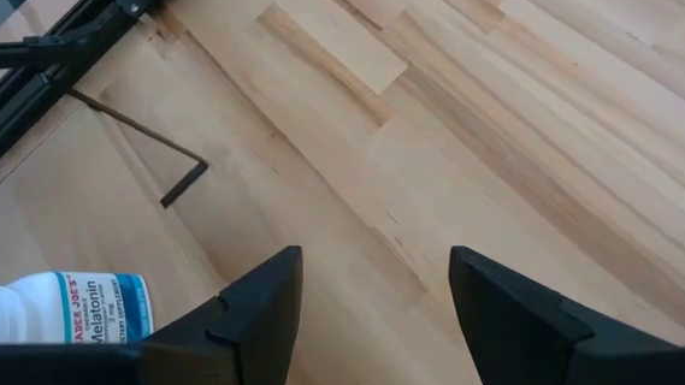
further back: the spot at (266, 383) or the spot at (442, 45): The spot at (442, 45)
greater camera distance (the spot at (167, 182), the spot at (636, 112)): The spot at (167, 182)
the spot at (656, 98) z-depth: 31.7 cm
lens-to-spot at (254, 223) distance: 38.6 cm
depth at the spot at (583, 36): 34.5 cm
dist the spot at (656, 98) to the spot at (583, 36): 8.0 cm
estimated 3D distance, the spot at (442, 45) to the spot at (254, 223): 25.2 cm
